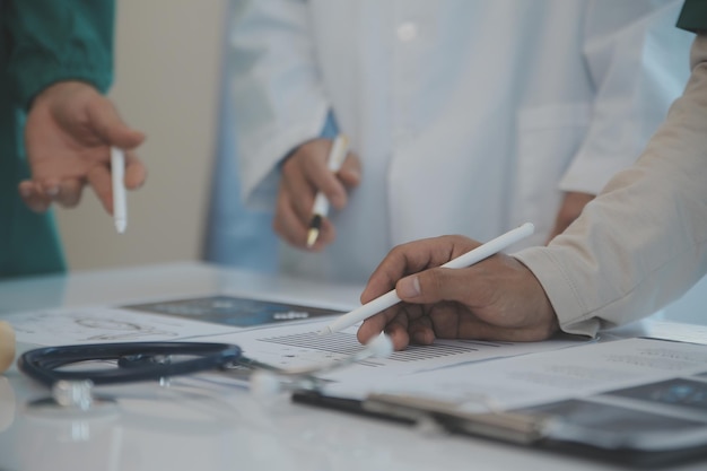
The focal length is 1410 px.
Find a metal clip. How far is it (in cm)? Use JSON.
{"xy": [462, 417], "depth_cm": 78.8}
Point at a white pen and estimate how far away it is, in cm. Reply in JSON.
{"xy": [451, 263], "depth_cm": 100.2}
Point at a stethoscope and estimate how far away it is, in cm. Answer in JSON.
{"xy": [169, 365], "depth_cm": 85.3}
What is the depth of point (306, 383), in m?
0.872
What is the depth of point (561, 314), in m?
1.017
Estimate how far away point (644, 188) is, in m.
1.050
